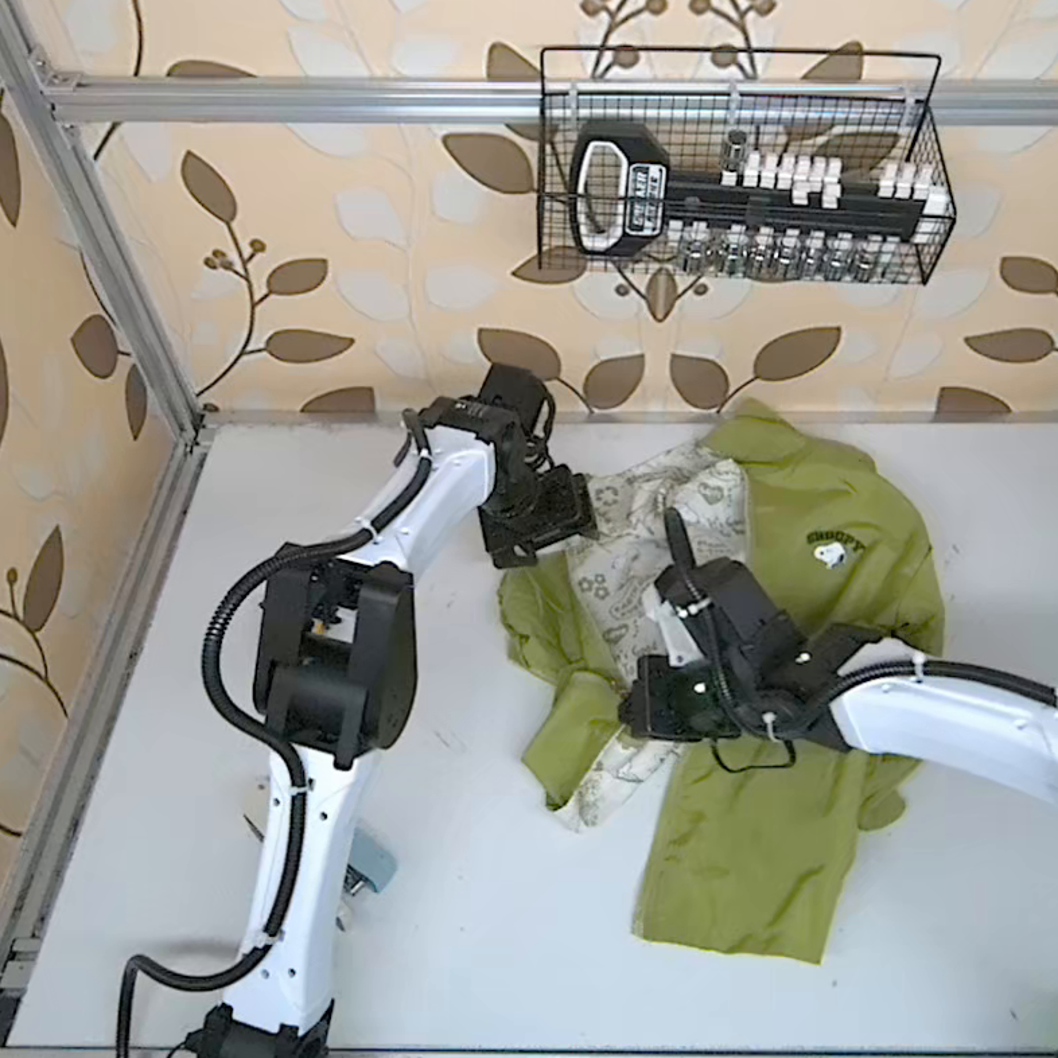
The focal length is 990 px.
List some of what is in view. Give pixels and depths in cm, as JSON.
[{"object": "black socket set rail", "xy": [746, 213], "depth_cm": 85.8}]
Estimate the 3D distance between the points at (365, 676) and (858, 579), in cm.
53.8
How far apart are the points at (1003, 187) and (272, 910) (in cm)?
94.8
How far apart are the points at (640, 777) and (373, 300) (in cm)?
60.9
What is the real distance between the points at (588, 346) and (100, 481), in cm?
56.7
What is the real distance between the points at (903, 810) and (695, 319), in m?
0.580
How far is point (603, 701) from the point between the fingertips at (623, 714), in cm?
2.2
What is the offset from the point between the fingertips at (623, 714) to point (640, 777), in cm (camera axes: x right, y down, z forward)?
1.6, 6.4, 2.4
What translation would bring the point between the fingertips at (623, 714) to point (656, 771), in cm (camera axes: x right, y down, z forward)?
3.1, 6.1, 3.5
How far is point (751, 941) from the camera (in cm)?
80.9
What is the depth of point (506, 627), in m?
1.027
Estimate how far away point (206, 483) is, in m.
1.183
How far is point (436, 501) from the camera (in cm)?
71.5
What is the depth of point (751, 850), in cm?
86.8
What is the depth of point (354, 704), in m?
0.638
